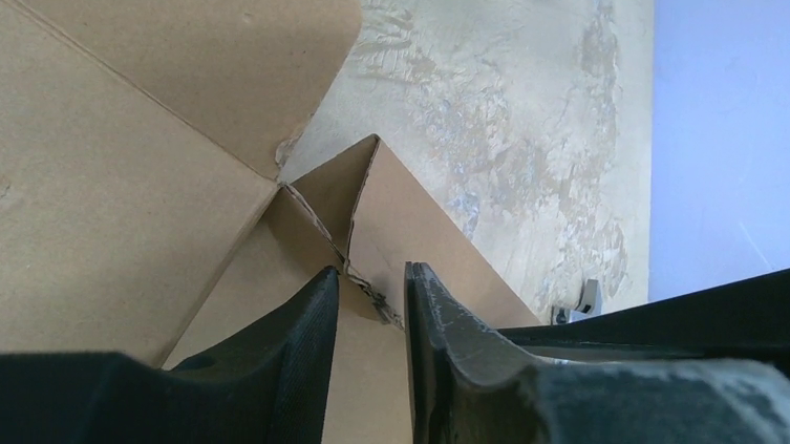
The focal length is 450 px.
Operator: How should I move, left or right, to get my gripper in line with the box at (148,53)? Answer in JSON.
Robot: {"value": "left"}
